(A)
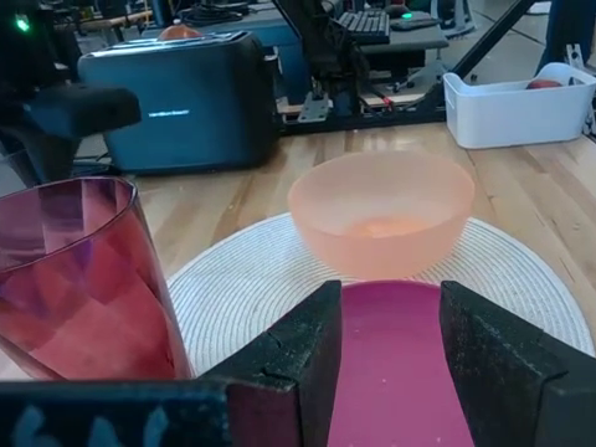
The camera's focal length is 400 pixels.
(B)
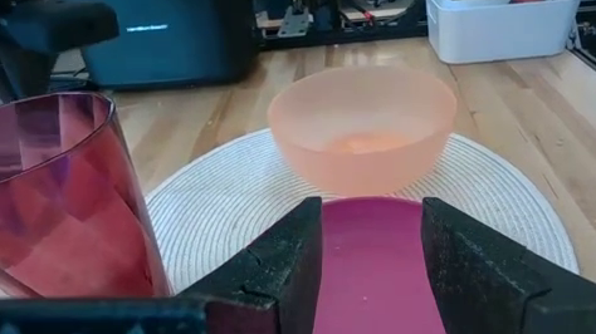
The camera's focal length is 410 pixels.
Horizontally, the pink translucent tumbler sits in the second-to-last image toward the left.
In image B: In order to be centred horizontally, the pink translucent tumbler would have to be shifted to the right.
